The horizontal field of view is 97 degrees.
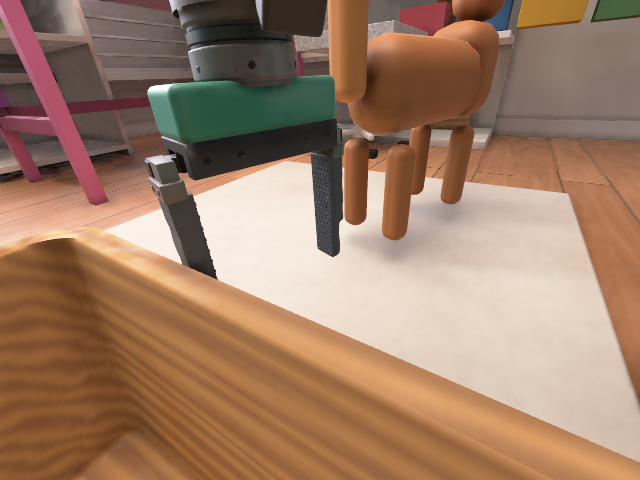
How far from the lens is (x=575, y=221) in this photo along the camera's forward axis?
67.4cm

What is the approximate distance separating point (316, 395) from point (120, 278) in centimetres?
16.5

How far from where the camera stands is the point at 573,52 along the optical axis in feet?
4.56

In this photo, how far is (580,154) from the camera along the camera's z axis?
123.2 cm

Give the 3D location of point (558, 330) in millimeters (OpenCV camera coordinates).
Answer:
(335, 127, 398)

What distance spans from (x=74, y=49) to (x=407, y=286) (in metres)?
2.06

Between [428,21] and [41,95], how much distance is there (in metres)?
1.56

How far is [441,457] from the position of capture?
0.319 ft

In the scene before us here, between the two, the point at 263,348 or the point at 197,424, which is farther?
the point at 197,424

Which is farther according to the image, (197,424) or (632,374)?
(632,374)

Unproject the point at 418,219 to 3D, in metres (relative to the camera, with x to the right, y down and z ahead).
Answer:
(0.251, -0.052, 0.723)

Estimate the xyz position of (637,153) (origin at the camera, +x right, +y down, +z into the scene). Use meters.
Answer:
(1.347, -0.367, 1.203)

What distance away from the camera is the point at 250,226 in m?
0.73

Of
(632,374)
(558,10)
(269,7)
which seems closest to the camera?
(269,7)

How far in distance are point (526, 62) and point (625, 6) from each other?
428mm

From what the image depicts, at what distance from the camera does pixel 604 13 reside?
43.58 inches

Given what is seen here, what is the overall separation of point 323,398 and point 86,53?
2.06m

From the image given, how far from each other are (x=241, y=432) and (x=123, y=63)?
2.89 meters

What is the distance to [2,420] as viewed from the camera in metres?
0.22

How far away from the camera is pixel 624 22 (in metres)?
1.27

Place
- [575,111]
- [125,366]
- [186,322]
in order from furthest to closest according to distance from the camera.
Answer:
[575,111] > [125,366] > [186,322]

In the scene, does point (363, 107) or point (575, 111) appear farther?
point (575, 111)

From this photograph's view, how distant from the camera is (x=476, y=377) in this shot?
0.34 m
